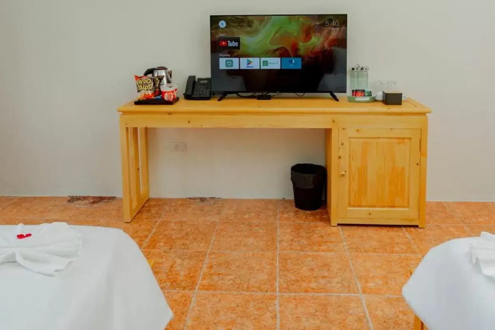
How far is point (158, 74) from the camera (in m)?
3.166
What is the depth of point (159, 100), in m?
3.043
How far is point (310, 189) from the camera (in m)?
3.229
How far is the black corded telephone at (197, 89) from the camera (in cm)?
326.6
